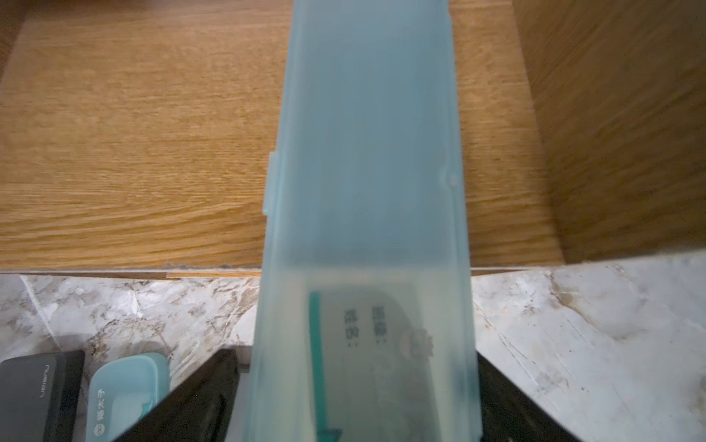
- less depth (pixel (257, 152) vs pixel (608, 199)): Pixel (608, 199)
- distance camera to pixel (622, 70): 8 centimetres
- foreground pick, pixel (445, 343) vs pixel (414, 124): Pixel (445, 343)
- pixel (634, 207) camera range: 7 centimetres
